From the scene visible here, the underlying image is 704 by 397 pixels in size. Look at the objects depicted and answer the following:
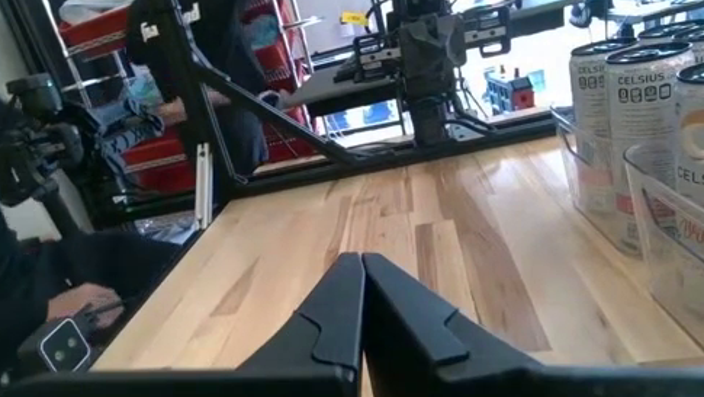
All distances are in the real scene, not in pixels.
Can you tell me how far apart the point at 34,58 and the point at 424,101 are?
130.48 inches

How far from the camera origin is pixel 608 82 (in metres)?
0.364

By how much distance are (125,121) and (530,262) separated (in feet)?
2.300

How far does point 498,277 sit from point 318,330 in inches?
14.95

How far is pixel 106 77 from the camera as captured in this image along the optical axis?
10.120 ft

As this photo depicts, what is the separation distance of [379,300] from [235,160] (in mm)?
807

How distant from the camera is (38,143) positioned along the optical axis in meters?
0.608

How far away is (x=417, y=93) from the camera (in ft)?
2.356

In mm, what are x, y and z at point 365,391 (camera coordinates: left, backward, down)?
(-9, -332, 135)

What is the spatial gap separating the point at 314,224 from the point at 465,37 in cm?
29.7

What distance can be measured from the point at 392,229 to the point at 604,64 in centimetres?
26.9

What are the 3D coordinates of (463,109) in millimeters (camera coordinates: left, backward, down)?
(-176, -758, -141)

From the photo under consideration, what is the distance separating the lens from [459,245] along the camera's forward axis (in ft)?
1.592

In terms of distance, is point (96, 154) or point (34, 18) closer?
point (96, 154)

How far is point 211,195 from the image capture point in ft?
2.481

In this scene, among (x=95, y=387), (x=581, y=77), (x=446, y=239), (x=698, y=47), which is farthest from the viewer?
(x=446, y=239)

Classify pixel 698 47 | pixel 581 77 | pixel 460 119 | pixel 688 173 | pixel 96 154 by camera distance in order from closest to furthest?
pixel 688 173
pixel 698 47
pixel 581 77
pixel 460 119
pixel 96 154

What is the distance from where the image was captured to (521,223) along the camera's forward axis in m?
0.496

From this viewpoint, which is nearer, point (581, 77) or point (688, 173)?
point (688, 173)

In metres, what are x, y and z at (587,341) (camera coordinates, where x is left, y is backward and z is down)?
(-0.159, -0.330, 0.096)

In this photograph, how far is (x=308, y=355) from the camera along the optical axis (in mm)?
61

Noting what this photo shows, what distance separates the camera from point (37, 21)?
3002 mm

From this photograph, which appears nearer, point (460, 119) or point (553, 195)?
point (553, 195)
